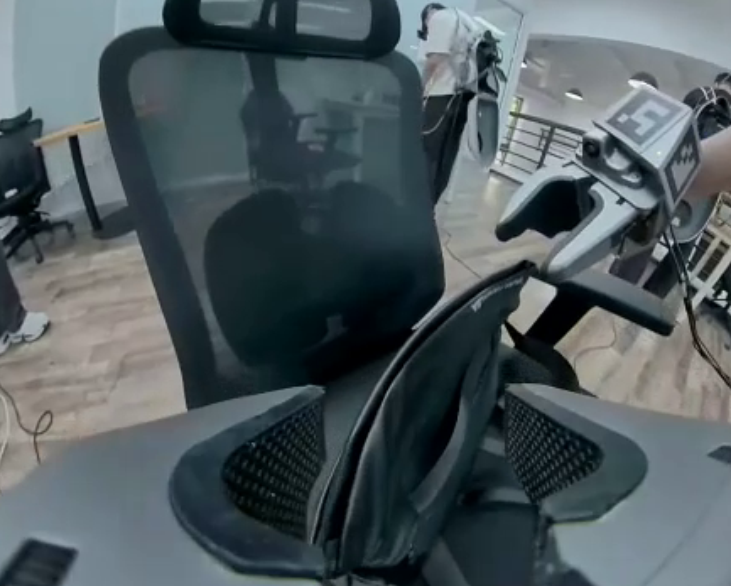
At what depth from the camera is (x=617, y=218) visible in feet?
0.436

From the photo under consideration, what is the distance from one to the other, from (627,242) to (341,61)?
18.43 inches

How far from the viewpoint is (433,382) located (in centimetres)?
18.9

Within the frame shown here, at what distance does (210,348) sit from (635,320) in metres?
0.554

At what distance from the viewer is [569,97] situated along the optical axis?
274.3cm

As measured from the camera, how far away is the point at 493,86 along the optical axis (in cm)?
113.5

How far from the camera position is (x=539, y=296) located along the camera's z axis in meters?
1.215

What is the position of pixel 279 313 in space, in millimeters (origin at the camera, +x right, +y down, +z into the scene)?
(-117, 29, 352)

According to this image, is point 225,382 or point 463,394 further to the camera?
point 225,382

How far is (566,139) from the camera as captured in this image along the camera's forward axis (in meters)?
2.305

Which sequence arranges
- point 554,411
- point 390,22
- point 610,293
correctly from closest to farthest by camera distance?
point 554,411, point 610,293, point 390,22

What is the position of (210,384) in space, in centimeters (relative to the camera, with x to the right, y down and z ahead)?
(-20.3, 12.0, 31.5)

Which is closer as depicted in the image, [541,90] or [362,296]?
[362,296]

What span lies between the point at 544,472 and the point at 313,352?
363 mm

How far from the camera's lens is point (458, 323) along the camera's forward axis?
19.5cm

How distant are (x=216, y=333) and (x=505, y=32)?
159.00 inches

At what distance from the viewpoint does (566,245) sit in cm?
15.6

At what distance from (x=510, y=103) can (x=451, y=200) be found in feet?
6.870

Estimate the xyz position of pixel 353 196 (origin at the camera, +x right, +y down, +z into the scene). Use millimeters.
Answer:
(-21, -147, 376)

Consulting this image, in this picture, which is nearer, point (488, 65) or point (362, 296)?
point (362, 296)

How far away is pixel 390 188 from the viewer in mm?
403

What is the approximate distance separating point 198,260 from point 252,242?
69mm

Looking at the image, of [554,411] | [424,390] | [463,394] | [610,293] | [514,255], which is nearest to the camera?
[554,411]
